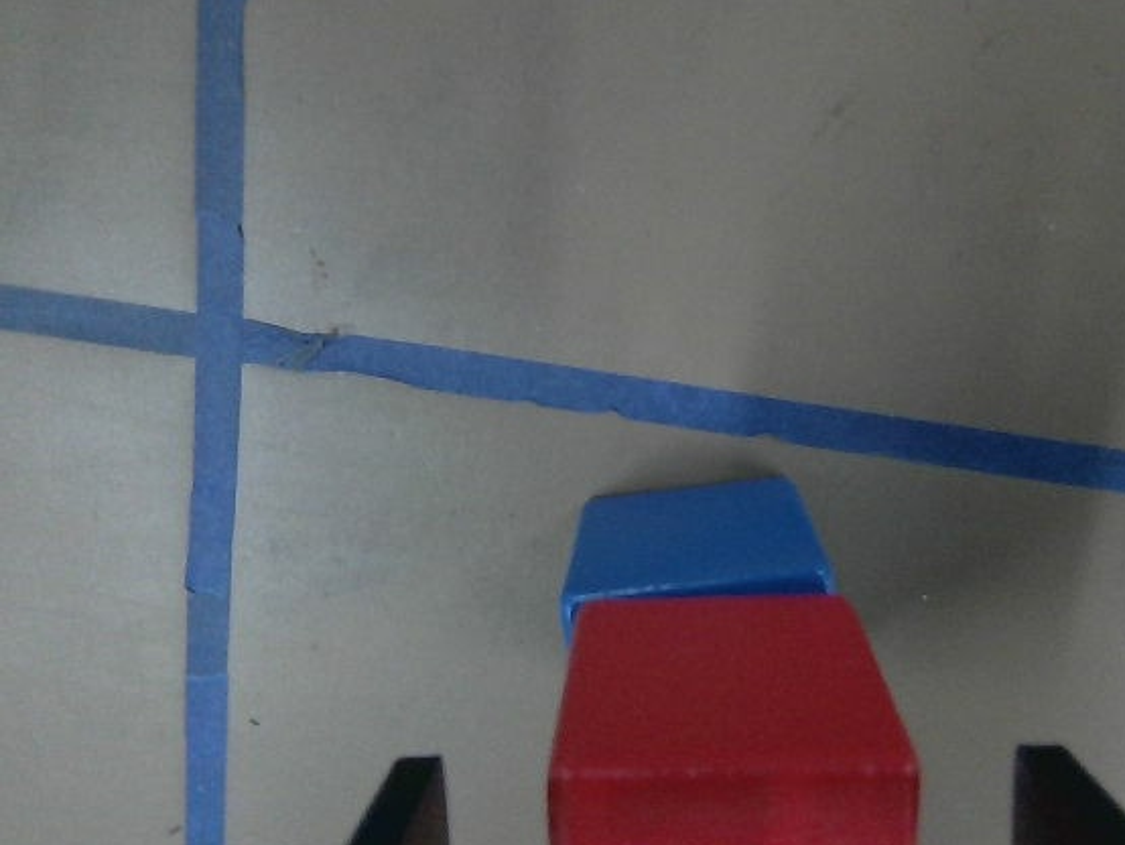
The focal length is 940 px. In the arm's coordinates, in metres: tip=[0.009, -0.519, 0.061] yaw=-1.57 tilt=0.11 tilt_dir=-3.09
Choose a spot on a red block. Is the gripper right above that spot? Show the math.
Red block: at (734, 762)
Going straight down, the gripper lands at: (704, 621)
Offset right in the picture ≈ -0.001 m
Offset up in the picture ≈ 0.024 m (as if seen from straight overhead; perspective puts the point's pixel below the landing spot)
Picture right, in the arm's axes = (cos(yaw), sin(yaw)) = (cos(-1.57), sin(-1.57)) = (0.001, -1.000)
Picture up, in the arm's axes = (-sin(yaw), cos(yaw)) = (1.000, 0.001)
Move = offset right × picture right + offset up × picture up = -0.001 × (0.001, -1.000) + 0.024 × (1.000, 0.001) = (0.024, 0.001) m
Goal = tip + move = (0.009, -0.519) + (0.024, 0.001) = (0.033, -0.518) m
Distance to move = √(0.024² + 0.001²) = 0.024 m
Lined up (within 0.02 m)? 0.024 ≥ 0.02, so no
